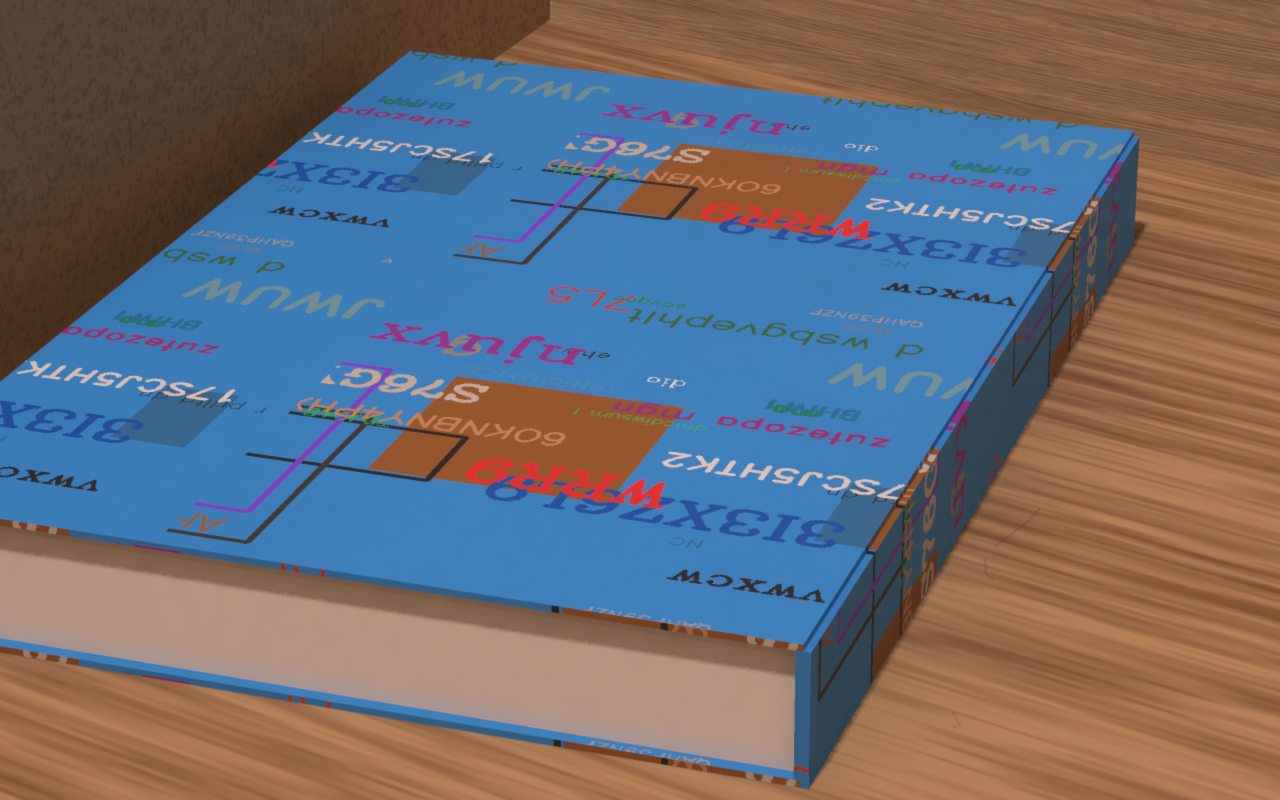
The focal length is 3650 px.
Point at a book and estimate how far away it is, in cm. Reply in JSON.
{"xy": [559, 408], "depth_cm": 51.5}
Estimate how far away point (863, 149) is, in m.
0.61
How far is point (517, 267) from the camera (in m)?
0.56
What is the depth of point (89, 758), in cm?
46.6
